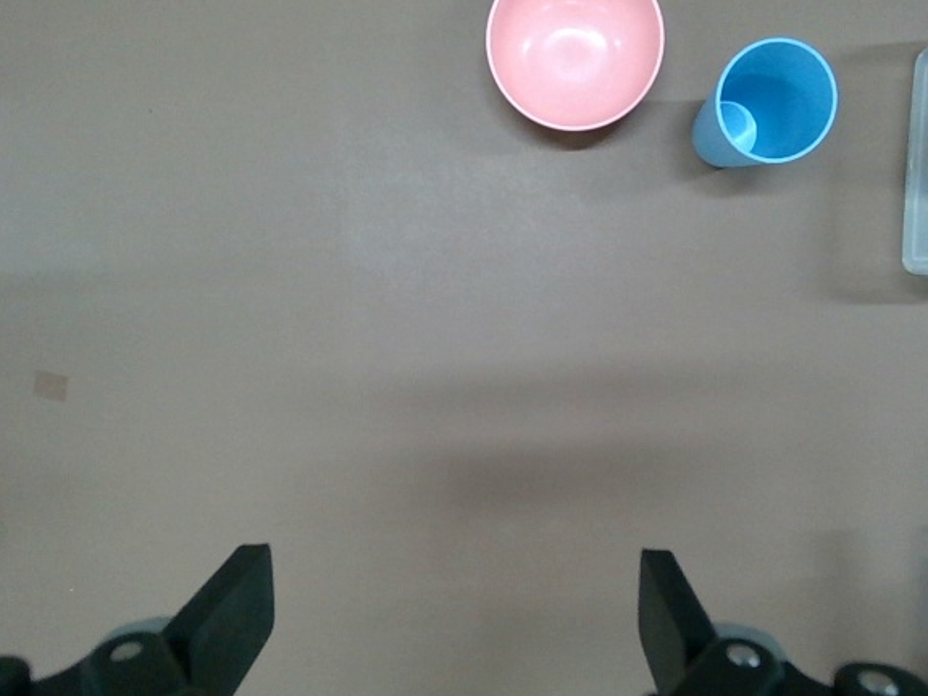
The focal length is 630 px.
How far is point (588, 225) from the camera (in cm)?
53.8
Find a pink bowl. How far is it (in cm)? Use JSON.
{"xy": [575, 25], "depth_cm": 50.7}
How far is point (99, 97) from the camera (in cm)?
53.4
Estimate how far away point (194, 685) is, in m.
0.11
